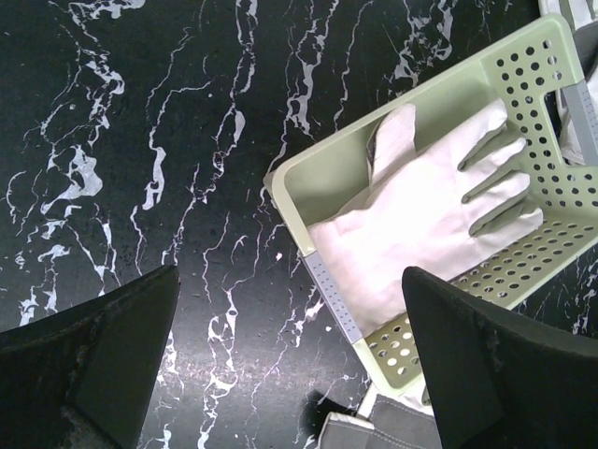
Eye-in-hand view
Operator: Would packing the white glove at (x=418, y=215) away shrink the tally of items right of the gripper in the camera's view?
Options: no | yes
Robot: yes
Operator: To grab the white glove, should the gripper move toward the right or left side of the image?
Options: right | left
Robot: right
